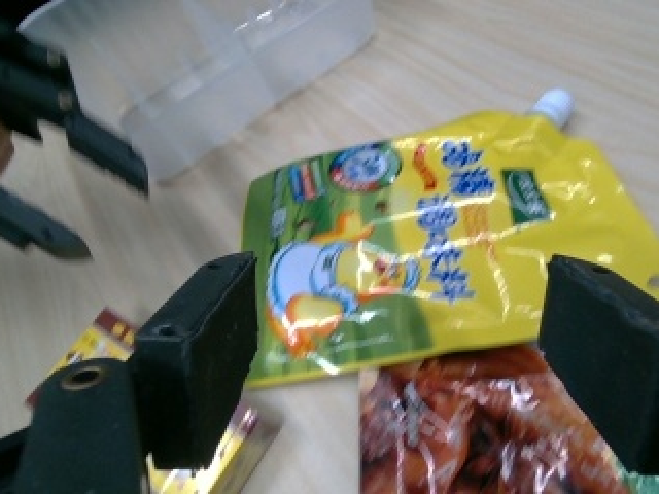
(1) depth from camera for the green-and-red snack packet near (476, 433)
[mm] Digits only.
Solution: 171
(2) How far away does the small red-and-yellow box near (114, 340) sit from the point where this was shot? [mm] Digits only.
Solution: 236
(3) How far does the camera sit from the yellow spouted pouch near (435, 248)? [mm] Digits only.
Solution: 216
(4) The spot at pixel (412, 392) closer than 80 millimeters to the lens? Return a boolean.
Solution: false
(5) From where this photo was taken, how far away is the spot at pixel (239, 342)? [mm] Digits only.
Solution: 88
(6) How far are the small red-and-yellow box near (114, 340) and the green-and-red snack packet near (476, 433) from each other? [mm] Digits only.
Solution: 182
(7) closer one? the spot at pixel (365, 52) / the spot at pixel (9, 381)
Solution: spot at pixel (9, 381)
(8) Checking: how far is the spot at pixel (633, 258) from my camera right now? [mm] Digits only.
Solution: 188
